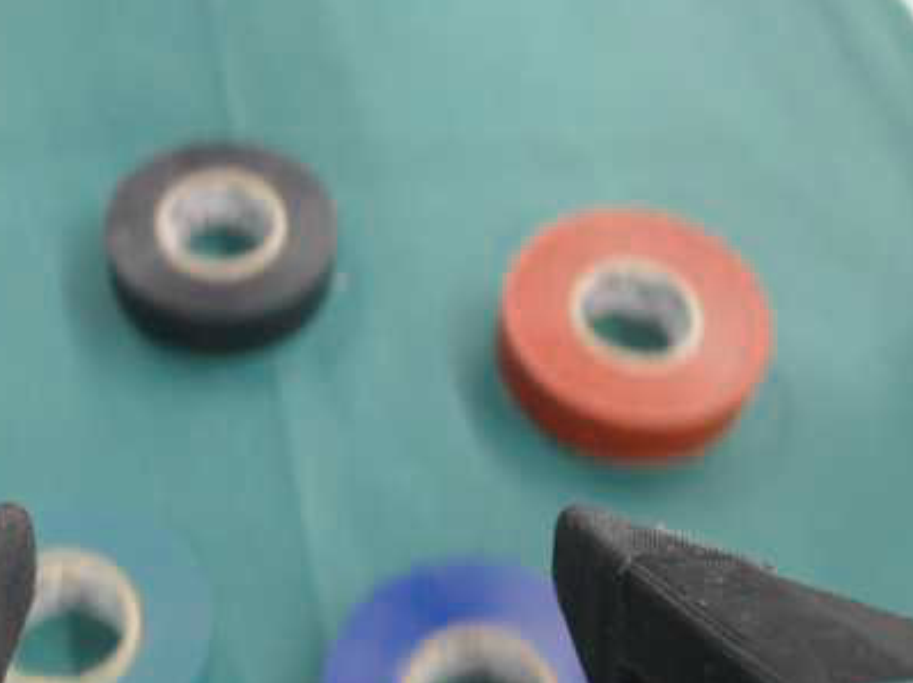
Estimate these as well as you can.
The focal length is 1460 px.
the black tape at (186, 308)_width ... 6.4 cm
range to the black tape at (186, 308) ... 39.7 cm
